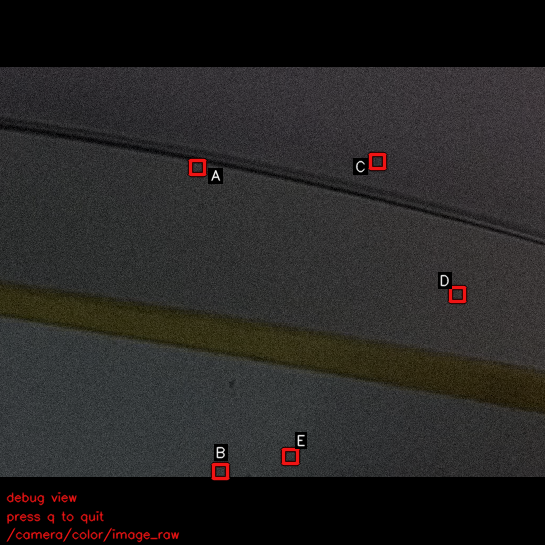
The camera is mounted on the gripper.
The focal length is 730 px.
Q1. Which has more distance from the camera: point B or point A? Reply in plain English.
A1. Comparing point B and point A, the more distant object is point A.

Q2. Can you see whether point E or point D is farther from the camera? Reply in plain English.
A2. Of point E and point D, the one farther from the camera is point D.

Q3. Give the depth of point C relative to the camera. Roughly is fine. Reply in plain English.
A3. Looking through the camera, point C is about 573 millimeters away.

